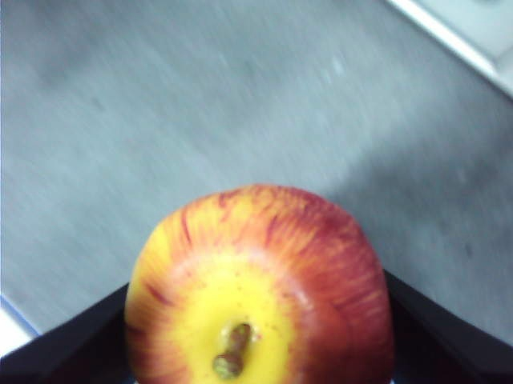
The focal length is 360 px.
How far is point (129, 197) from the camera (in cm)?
27.4
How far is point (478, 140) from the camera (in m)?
0.269
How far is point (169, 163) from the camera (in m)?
0.276
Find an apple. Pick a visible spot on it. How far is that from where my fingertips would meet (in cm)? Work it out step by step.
Where the fingertips would meet: pixel (265, 277), depth: about 12.3 cm
Apple: pixel (257, 287), depth: about 7.4 cm
Ahead = object depth - fingertip depth = 7.4 - 12.3 = -4.9 cm
Right of the fingertips: about -0.2 cm
Down from the fingertips: about -1.0 cm
Total distance = sqrt(ahead^2 + right^2 + down^2) = sqrt((-4.9)^2 + (-0.2)^2 + (-1.0)^2) = 5.0 cm
